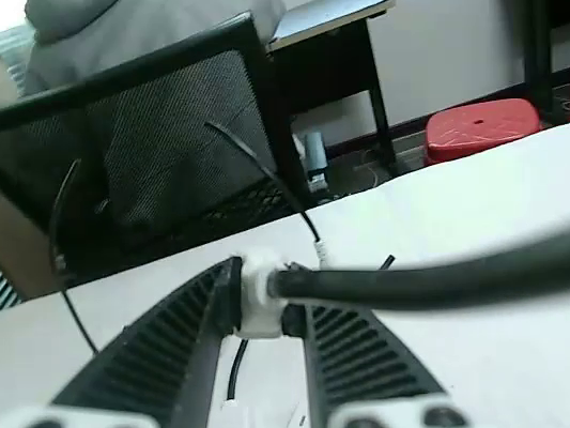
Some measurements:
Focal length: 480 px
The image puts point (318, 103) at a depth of 1.75 m.
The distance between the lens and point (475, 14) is 1.74 m.
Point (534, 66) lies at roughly 1.62 m from the camera.
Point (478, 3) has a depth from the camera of 1.72 m.
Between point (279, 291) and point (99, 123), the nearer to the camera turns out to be point (279, 291).
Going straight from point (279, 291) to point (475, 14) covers 1.91 m.
